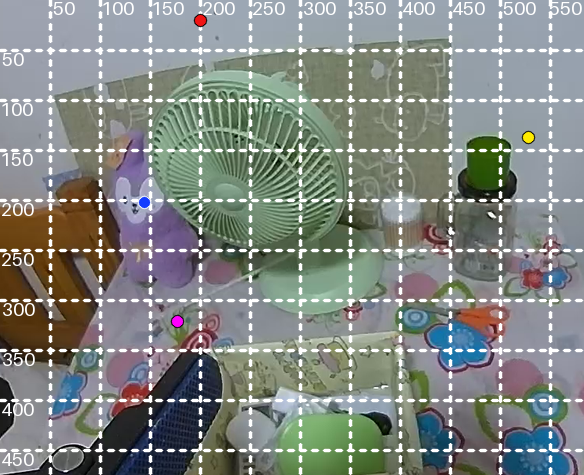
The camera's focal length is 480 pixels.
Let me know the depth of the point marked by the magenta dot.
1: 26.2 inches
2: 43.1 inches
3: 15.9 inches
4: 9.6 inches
1
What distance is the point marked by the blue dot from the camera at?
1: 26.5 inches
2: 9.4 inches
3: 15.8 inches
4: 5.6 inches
1
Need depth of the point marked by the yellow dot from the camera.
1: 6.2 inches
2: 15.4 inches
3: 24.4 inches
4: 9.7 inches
3
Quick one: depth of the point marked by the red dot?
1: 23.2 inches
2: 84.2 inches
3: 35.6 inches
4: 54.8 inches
1
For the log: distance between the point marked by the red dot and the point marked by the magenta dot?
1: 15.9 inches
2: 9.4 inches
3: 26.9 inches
1
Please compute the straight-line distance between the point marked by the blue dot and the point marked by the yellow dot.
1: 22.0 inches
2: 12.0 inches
1
